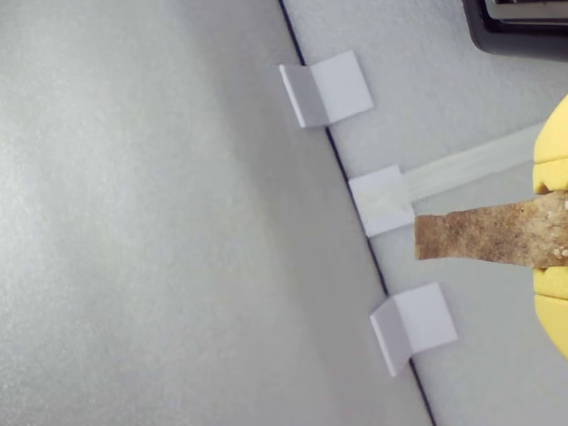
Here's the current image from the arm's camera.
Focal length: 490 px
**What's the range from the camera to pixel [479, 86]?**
58.8cm, roughly.

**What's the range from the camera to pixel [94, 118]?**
44.2cm, roughly.

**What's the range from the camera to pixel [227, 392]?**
45.0cm, roughly.

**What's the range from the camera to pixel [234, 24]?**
53.1cm, roughly.

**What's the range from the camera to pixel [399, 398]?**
55.3cm, roughly.

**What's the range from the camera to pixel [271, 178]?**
52.3cm, roughly.

